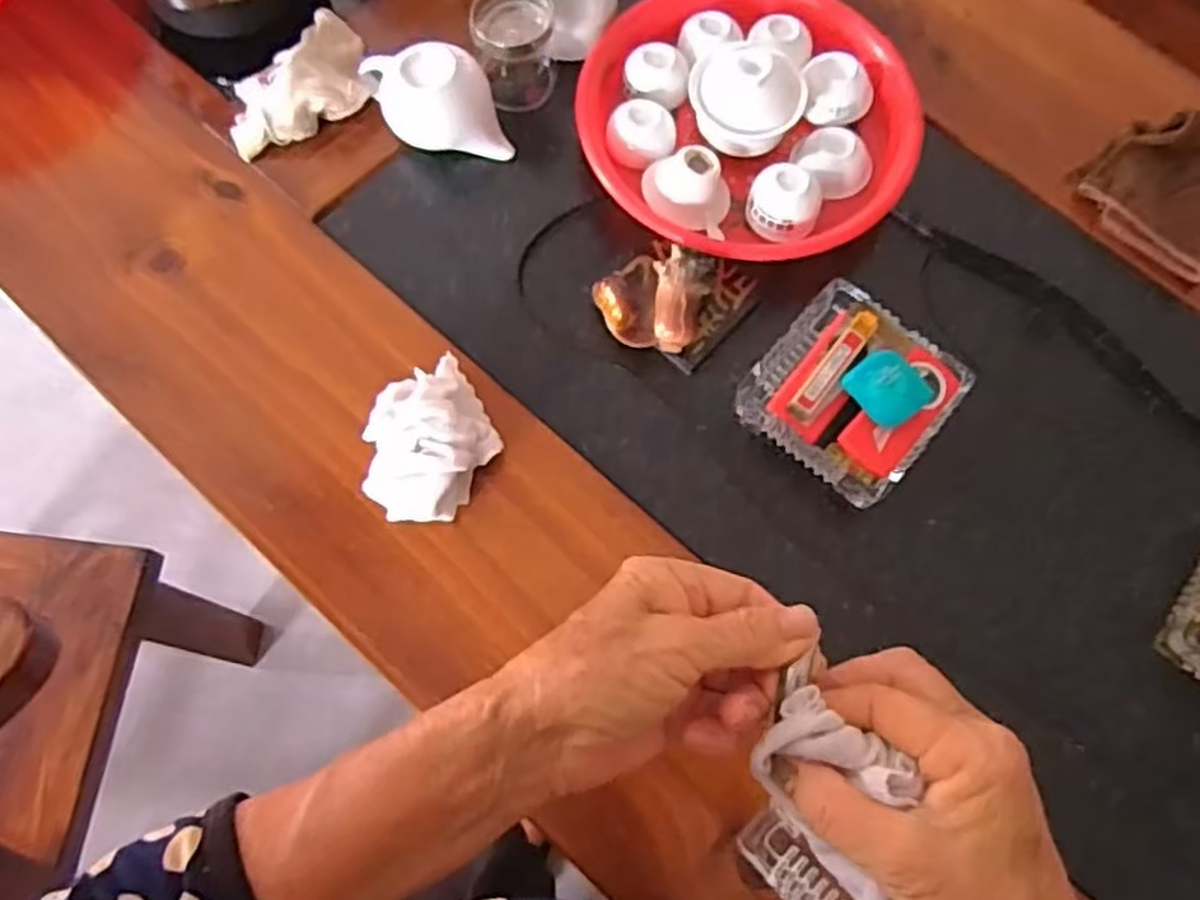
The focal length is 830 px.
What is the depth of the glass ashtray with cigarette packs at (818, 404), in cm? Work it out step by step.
Opposite edges: (774, 342), (923, 453)
Physical span ≈ 12.7 cm
Span in the image = √((923 − 774)² + (453 − 342)²) = 186 px
Depth = focal length × physical span ÷ span in the image = 830 × 12.7 ÷ 186 = 56.7 cm
